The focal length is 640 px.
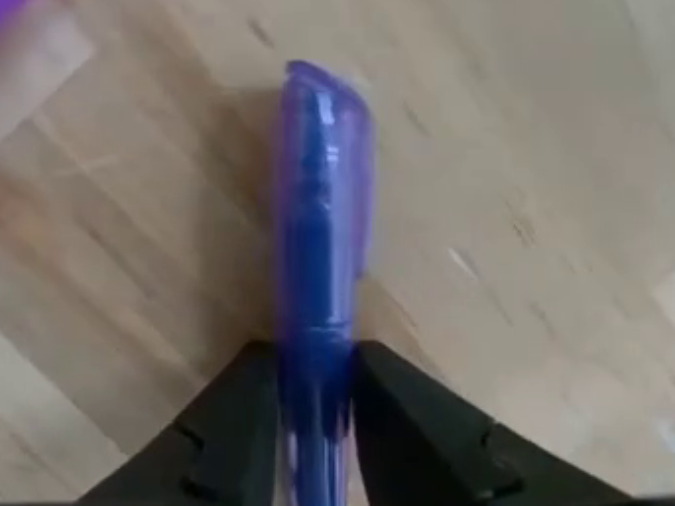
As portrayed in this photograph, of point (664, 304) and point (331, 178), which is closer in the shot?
point (331, 178)

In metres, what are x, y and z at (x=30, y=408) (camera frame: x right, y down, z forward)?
(-0.045, 0.023, 0.088)

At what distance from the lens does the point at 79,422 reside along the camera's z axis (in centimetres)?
9.0

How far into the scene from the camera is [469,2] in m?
0.083

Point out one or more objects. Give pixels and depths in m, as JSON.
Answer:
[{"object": "slim purple marker", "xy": [319, 197], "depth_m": 0.078}]

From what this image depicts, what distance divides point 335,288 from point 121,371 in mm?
34

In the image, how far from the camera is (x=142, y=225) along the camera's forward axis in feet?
0.275

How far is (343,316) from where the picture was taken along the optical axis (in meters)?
0.085

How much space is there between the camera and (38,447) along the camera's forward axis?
0.090m

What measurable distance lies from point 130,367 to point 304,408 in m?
0.026

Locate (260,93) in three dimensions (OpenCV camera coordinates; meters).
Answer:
(-0.010, -0.021, 0.082)

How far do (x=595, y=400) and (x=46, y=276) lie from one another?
8.3 centimetres

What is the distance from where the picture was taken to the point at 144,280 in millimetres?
86

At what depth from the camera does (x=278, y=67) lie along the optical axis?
8.1 cm

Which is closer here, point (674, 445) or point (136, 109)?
point (136, 109)

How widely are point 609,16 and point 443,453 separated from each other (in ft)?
0.195

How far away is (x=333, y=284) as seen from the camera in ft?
0.268
